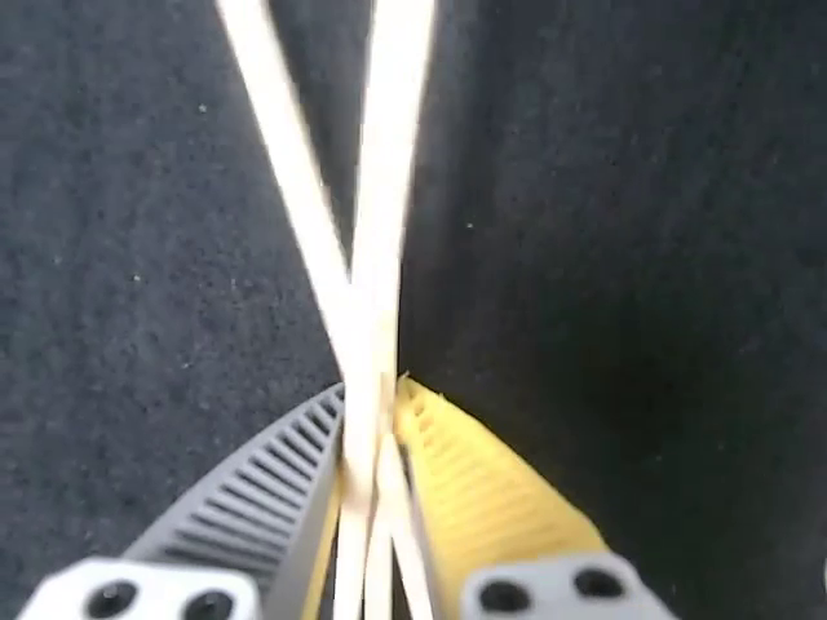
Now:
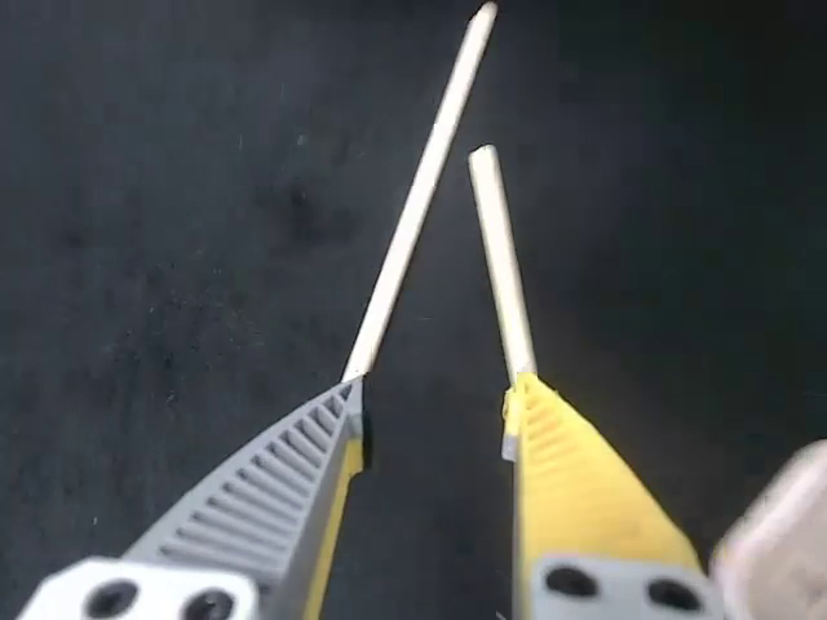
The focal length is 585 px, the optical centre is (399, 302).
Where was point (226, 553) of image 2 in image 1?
on the gripper
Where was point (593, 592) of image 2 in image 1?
on the gripper
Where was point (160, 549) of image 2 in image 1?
on the gripper
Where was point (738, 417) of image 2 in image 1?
[663, 406]
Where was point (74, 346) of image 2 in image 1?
out of view
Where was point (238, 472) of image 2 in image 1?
on the gripper
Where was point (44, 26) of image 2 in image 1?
out of view
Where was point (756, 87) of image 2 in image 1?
out of view
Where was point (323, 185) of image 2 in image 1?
out of view
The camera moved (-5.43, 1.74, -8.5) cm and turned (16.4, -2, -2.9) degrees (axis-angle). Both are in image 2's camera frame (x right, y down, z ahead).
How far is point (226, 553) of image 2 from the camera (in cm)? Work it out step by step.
In image 1: it moves with the camera, so can't triangulate
Estimated depth: about 8.3 cm
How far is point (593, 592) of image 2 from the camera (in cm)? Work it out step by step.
In image 1: it moves with the camera, so can't triangulate
Estimated depth: about 7.5 cm
